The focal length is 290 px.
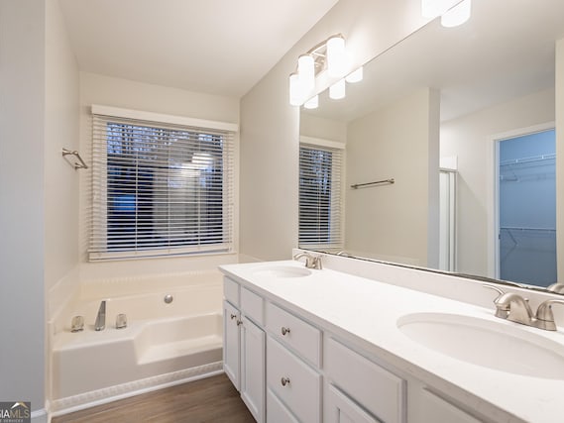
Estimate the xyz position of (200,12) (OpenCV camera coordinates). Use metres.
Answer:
(-0.52, -1.28, 1.90)

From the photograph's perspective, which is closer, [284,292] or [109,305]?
[284,292]

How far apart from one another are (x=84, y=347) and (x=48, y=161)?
3.67 feet

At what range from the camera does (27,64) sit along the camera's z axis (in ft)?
4.99

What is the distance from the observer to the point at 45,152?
5.12 feet

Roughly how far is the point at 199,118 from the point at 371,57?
204 cm

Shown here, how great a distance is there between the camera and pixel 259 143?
283 cm

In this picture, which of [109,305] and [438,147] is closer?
[438,147]

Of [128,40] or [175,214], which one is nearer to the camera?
[128,40]

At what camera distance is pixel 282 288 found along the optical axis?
132cm

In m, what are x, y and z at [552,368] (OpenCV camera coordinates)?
(0.67, 0.39, 0.73)

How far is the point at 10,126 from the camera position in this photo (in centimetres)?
150

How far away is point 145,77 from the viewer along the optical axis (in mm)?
2781

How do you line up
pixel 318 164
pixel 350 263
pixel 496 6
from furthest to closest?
pixel 318 164 > pixel 350 263 > pixel 496 6

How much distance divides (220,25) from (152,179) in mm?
1580

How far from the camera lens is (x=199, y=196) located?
3160mm

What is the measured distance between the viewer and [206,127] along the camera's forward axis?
307cm

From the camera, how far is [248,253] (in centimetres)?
304

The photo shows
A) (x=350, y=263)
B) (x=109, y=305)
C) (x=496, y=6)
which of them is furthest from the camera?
(x=109, y=305)

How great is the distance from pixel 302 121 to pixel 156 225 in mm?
1820

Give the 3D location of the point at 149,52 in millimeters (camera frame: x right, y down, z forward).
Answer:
(-1064, -1271, 2373)

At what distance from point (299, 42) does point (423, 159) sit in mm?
1428

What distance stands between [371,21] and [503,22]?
745 millimetres
